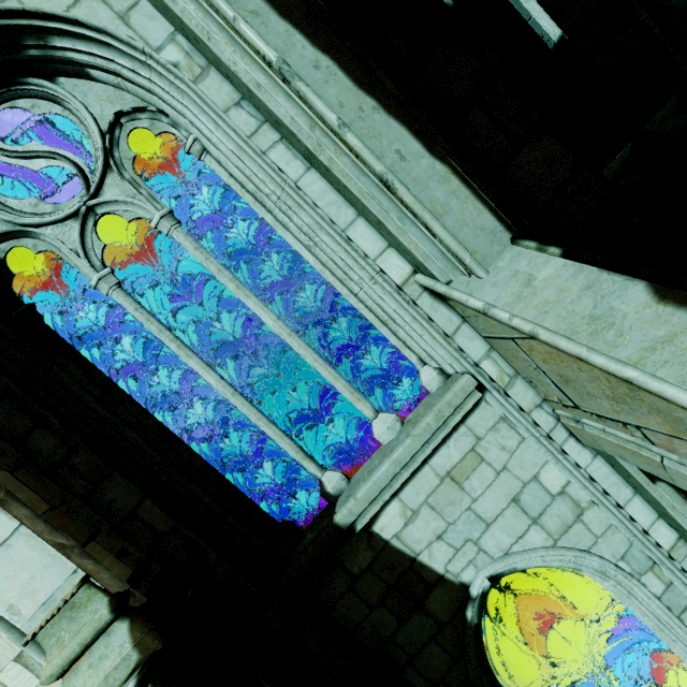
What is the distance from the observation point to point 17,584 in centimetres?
260

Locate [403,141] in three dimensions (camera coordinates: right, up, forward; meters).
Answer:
(0.47, 1.59, 2.71)

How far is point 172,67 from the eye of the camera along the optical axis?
2.86m

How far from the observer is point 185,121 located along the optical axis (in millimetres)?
3244

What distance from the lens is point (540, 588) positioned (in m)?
9.68

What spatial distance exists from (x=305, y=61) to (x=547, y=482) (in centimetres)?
444

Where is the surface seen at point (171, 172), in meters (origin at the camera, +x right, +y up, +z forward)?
(-4.04, 4.02, 8.06)

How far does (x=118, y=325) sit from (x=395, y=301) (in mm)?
3006

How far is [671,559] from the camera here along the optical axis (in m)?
3.51

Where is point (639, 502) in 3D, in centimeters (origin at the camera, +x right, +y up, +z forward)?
(303, -164, 352)

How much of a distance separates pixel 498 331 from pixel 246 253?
7.51 metres

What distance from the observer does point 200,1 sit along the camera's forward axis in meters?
2.58

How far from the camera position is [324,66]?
8.62 ft

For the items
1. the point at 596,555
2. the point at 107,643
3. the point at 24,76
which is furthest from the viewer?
the point at 596,555

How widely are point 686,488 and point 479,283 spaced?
211 cm

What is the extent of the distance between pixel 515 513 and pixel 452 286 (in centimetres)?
249

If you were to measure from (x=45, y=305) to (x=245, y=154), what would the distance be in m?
2.63

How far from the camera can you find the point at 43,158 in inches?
127

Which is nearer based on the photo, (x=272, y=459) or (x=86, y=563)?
(x=86, y=563)

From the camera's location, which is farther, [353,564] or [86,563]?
[353,564]

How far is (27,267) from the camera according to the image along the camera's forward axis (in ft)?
12.0

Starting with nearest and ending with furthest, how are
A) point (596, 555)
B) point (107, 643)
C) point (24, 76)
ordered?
point (107, 643) → point (24, 76) → point (596, 555)

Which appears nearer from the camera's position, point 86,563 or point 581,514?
point 86,563
